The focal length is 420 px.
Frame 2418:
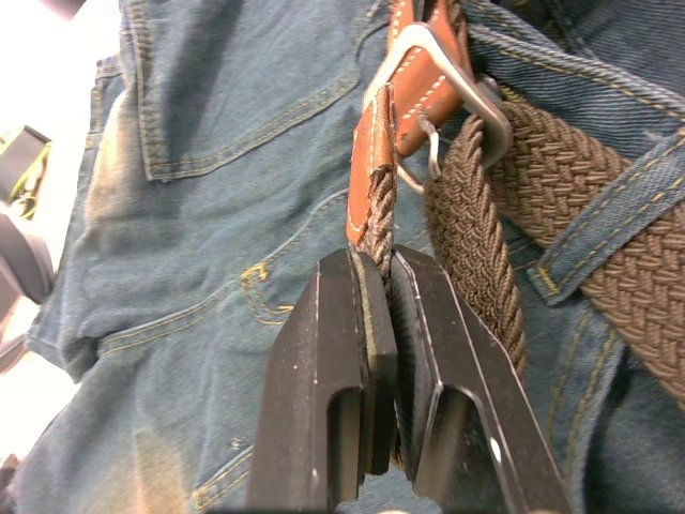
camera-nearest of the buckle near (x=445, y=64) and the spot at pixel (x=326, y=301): The spot at pixel (x=326, y=301).
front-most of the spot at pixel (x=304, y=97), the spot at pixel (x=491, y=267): The spot at pixel (x=491, y=267).
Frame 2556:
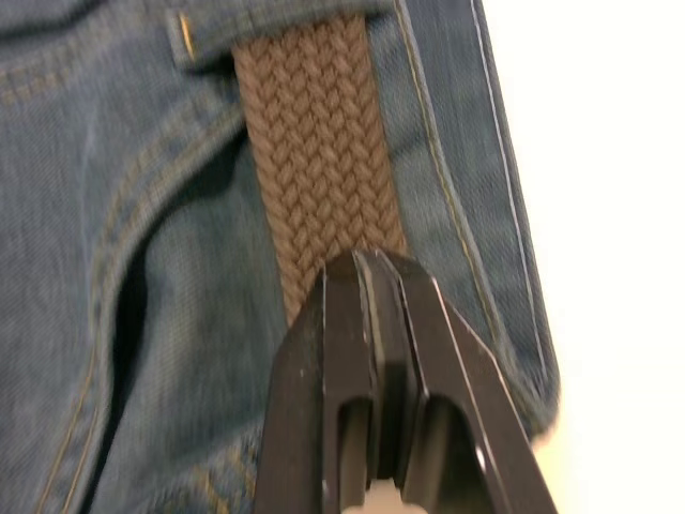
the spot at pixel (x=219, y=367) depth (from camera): 9.2 centimetres.
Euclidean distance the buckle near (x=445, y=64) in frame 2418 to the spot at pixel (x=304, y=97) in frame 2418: 13.2 centimetres.
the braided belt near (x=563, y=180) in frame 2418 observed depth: 10.8 centimetres.
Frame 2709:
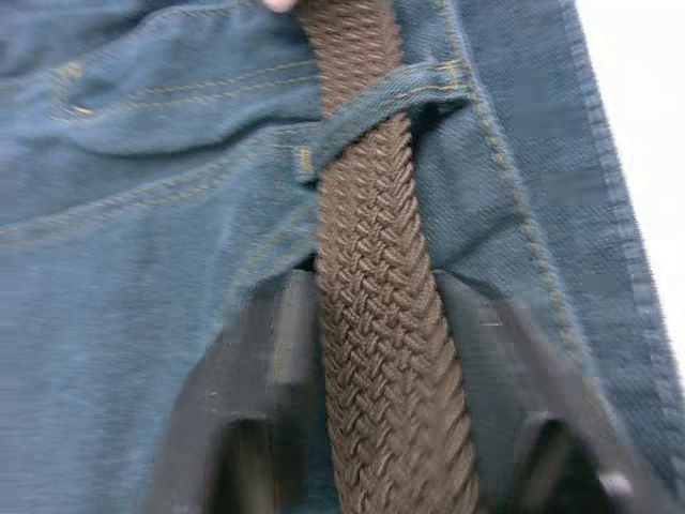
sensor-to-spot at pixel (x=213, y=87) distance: 14.7 centimetres.
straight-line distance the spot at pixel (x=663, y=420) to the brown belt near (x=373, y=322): 5.9 centimetres.
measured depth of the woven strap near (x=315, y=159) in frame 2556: 9.4 centimetres.
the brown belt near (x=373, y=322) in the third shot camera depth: 8.2 centimetres.
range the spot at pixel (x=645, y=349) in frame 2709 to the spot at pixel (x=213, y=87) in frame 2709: 14.6 centimetres.
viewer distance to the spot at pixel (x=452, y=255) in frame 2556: 10.0 centimetres.
